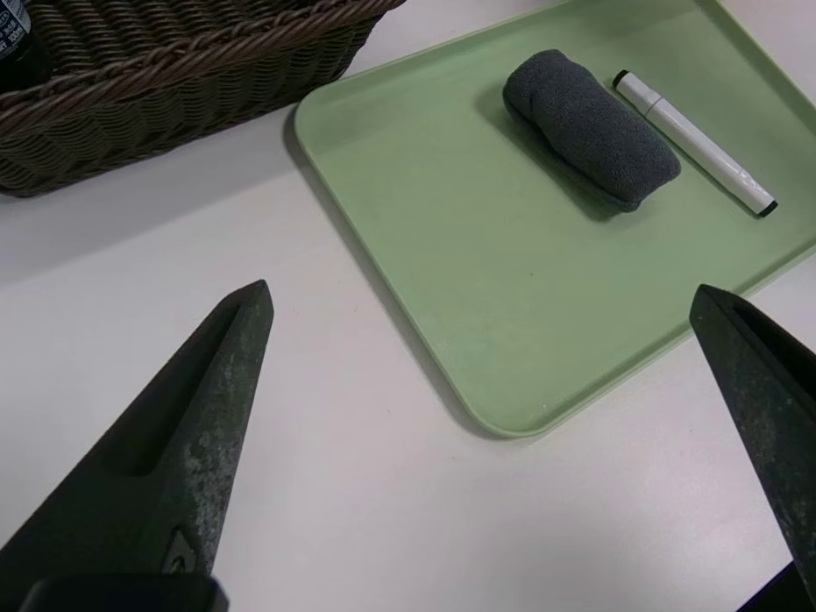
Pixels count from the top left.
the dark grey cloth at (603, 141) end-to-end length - 120 mm
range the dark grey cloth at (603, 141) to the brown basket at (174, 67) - 249 mm
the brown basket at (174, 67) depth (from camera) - 270 mm
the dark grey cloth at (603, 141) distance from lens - 360 mm
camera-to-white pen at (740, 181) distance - 405 mm
